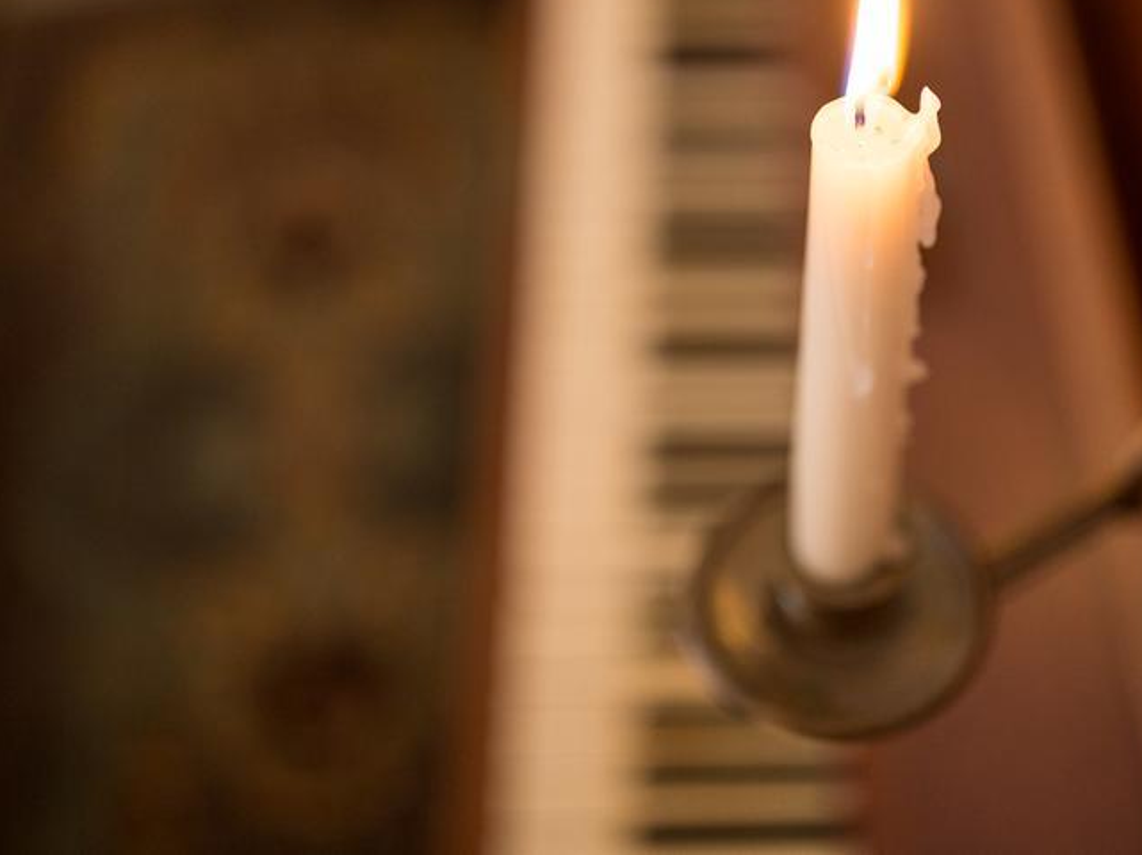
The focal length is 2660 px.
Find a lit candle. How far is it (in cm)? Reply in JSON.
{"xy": [861, 287], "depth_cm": 51.4}
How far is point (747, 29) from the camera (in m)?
1.420
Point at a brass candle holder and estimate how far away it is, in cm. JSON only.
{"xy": [964, 583], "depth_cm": 60.9}
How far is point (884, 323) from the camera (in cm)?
52.1
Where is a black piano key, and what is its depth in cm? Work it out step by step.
Pixel: (747, 772)
Opposite edges: (642, 773), (856, 772)
Span in pixels = √((856 - 642)² + (773 - 772)²) = 214 px
Actual span ≈ 8.8 cm
Depth = focal length × actual span / span in pixels = 2660 × 8.8 / 214 = 109.4 cm
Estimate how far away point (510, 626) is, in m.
1.132
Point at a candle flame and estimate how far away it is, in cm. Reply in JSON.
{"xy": [879, 6], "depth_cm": 51.8}
